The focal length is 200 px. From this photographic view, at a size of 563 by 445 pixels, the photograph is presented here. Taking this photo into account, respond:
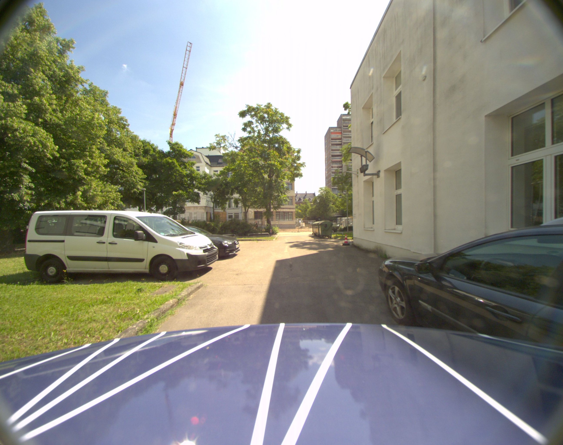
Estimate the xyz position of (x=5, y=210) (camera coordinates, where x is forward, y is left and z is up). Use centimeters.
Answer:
(890, 1248, 64)

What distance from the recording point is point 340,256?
8.41 m

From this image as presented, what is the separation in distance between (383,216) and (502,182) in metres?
3.93

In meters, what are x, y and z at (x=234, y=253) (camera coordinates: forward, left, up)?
(8.26, 2.01, -1.18)

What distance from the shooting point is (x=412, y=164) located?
18.1 feet

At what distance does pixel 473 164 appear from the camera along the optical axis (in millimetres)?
3839

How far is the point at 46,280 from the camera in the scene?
17.0 ft

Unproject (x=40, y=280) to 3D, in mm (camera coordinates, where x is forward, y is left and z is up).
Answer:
(5138, 6290, -1454)

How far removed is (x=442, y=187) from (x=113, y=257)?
8235mm

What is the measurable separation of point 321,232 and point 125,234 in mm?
13032

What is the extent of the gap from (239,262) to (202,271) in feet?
8.33

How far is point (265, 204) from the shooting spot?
20151 mm

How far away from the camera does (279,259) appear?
27.2 ft

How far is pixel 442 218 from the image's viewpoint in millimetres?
4673

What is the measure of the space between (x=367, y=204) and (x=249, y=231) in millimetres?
14132

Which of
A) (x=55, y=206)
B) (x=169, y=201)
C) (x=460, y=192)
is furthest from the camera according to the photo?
(x=169, y=201)

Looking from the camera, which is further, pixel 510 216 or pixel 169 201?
pixel 169 201

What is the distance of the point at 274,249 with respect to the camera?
10864mm

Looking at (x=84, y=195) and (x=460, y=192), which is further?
(x=84, y=195)

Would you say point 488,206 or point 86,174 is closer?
point 488,206

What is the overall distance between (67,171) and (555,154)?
16568mm

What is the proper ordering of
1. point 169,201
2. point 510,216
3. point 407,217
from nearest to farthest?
1. point 510,216
2. point 407,217
3. point 169,201

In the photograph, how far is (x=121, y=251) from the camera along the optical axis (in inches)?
198
